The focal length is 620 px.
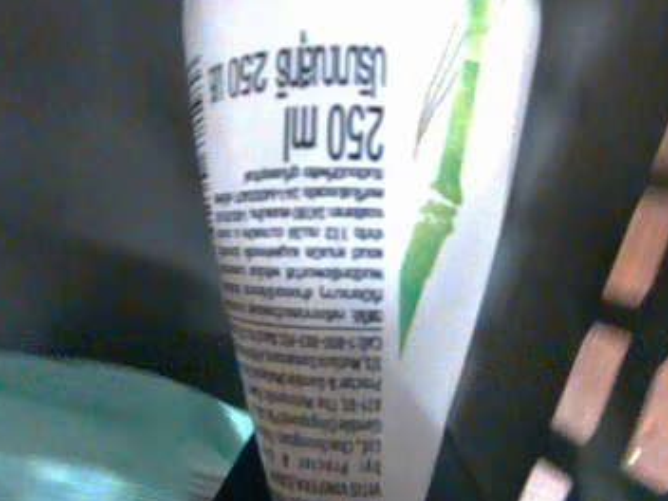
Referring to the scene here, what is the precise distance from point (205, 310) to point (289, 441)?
0.076m

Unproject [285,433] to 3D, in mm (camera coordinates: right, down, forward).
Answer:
(-5, 18, 64)

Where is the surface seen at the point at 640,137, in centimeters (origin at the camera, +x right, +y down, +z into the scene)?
(7.5, -2.8, 14.6)

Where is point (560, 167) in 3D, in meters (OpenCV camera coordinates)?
(0.058, -0.021, 0.155)

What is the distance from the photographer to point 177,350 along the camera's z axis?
0.443 ft

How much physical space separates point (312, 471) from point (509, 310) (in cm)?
10.6

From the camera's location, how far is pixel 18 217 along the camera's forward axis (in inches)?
4.97

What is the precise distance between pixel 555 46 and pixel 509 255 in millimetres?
55

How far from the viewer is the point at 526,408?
151 millimetres

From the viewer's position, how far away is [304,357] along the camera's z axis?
0.061 meters

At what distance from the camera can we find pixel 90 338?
0.434 ft

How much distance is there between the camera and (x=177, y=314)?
135 millimetres

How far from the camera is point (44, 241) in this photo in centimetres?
12.8

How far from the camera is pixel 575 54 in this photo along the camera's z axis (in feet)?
0.504

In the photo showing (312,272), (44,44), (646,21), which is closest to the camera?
(312,272)

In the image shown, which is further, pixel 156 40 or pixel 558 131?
pixel 558 131

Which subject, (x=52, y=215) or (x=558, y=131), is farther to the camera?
(x=558, y=131)

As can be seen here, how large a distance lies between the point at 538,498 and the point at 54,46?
141 millimetres

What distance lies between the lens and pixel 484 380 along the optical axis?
0.515ft

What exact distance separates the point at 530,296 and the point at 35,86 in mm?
123

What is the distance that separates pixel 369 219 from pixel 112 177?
0.284ft

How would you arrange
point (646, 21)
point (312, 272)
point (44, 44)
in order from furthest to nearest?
point (646, 21) > point (44, 44) > point (312, 272)
